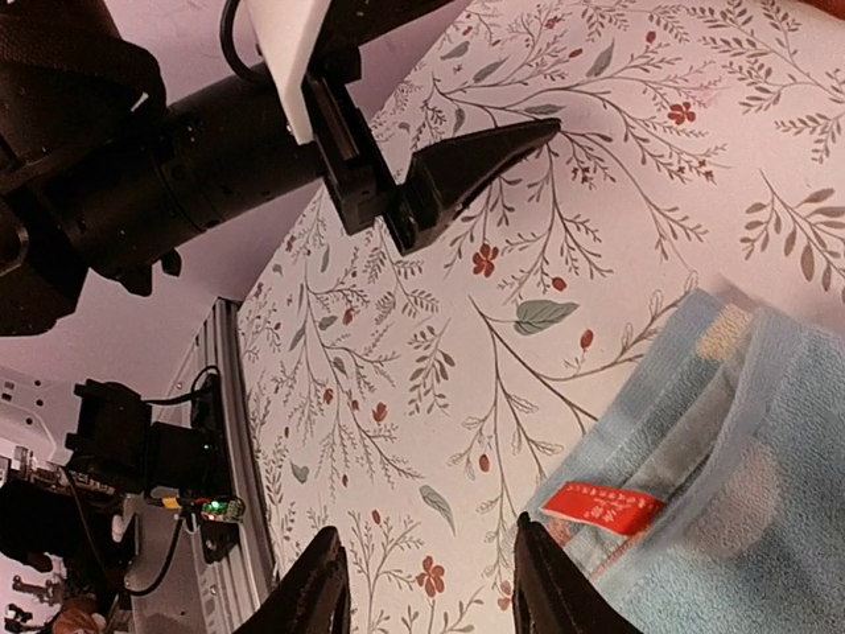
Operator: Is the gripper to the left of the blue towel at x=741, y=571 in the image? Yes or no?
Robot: Yes
